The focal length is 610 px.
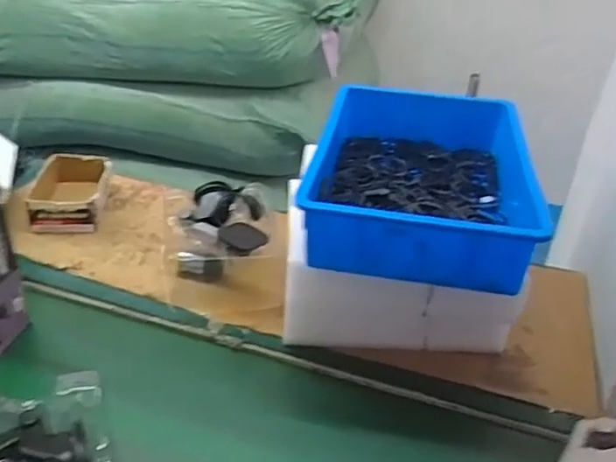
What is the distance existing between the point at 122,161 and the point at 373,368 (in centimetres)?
147.2

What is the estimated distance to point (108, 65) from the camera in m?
1.88

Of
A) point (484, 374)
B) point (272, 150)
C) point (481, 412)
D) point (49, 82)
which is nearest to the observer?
point (481, 412)

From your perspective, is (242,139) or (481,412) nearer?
(481,412)

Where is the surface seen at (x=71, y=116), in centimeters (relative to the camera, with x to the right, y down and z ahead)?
(-77.9, -37.6, 201.3)

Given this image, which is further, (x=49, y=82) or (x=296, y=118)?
(x=49, y=82)

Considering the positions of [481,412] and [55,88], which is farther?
[55,88]

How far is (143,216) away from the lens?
1033mm

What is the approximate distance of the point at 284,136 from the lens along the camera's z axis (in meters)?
1.77

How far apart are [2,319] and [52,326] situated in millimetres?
66

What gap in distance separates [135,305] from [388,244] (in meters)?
0.36

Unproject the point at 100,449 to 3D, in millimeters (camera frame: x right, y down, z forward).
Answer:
(-207, 217, 608)

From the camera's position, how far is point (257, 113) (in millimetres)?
1796

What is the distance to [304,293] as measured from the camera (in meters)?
0.74

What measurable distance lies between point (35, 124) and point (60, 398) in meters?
1.65

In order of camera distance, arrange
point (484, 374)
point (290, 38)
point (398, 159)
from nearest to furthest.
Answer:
point (484, 374) < point (398, 159) < point (290, 38)

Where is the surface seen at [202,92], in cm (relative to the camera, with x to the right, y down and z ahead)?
(-31.9, -41.9, 184.9)

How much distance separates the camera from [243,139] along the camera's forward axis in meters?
1.84

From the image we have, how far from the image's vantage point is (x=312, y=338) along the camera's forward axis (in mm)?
773

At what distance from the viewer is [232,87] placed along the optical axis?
1.79 metres

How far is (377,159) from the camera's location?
0.94 meters

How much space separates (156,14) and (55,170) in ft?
2.33

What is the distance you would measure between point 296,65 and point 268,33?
118 mm
